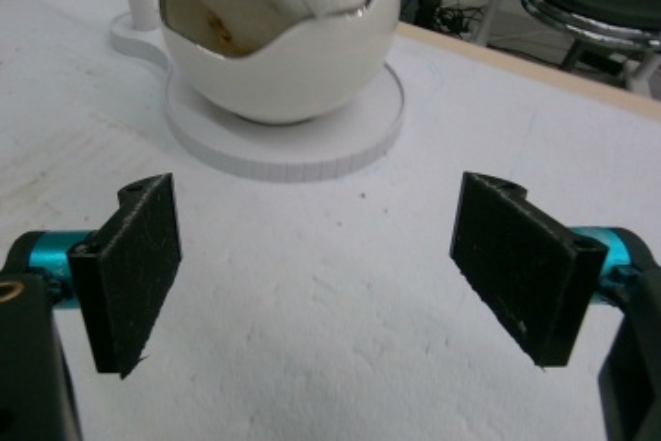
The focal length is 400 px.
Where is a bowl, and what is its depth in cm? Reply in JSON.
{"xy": [283, 81], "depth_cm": 19.5}
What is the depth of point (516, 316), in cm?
8.6
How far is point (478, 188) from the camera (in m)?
0.098
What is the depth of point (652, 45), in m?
0.755
